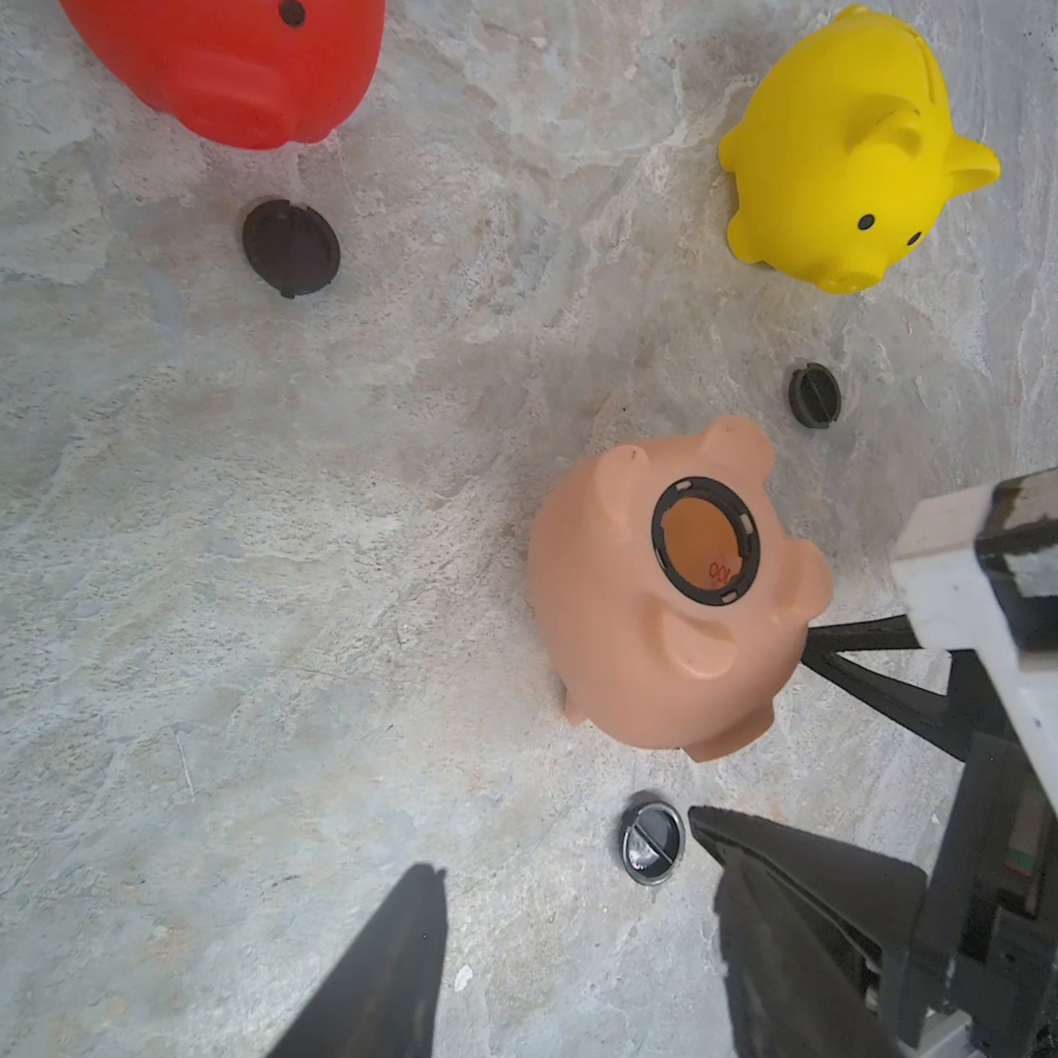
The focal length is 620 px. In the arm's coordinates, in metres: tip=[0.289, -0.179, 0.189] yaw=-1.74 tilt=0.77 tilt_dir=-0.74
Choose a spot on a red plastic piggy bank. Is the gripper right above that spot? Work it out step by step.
Red plastic piggy bank: at (240, 31)
Going straight down, the gripper lands at: (386, 730)
Offset right in the picture ~ -0.063 m
Offset up in the picture ~ 0.201 m
Picture right, in the arm's axes = (cos(yaw), sin(yaw)) = (cos(-1.74), sin(-1.74)) = (-0.168, -0.986)
Picture up, in the arm's axes = (-sin(yaw), cos(yaw)) = (0.986, -0.168)
Move = offset right * picture right + offset up * picture up = -0.063 * (-0.168, -0.986) + 0.201 * (0.986, -0.168) = (0.209, 0.028) m
New position = tip + move = (0.289, -0.179) + (0.209, 0.028) = (0.498, -0.151) m
Length of the move = sqrt(0.209**2 + 0.028**2) = 0.211 m
Lined up (within 0.02 m)? 0.211 >= 0.02, so no
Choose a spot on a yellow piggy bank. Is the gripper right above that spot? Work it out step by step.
Yellow piggy bank: at (847, 156)
Going straight down, the gripper lands at: (386, 730)
Offset right in the picture ~ 0.178 m
Offset up in the picture ~ 0.236 m
Picture right, in the arm's axes = (cos(yaw), sin(yaw)) = (cos(-1.74), sin(-1.74)) = (-0.168, -0.986)
Picture up, in the arm's axes = (-sin(yaw), cos(yaw)) = (0.986, -0.168)
Move = offset right * picture right + offset up * picture up = 0.178 * (-0.168, -0.986) + 0.236 * (0.986, -0.168) = (0.203, -0.215) m
New position = tip + move = (0.289, -0.179) + (0.203, -0.215) = (0.492, -0.394) m
Length of the move = sqrt(0.203**2 + (-0.215)**2) = 0.296 m
Lined up (within 0.02 m)? 0.296 >= 0.02, so no
